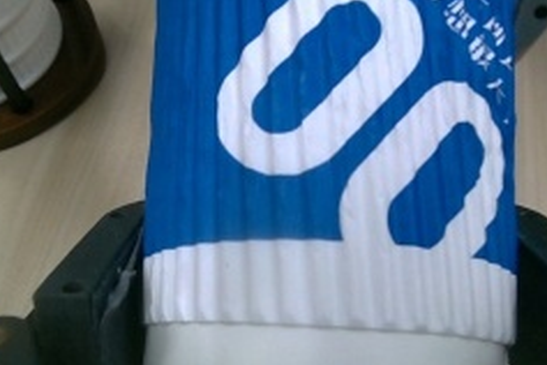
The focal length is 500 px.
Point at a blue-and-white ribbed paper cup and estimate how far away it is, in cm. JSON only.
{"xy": [333, 243], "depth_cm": 6.0}
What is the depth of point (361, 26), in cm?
6.0
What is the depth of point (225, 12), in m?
0.063
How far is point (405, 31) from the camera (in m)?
0.061
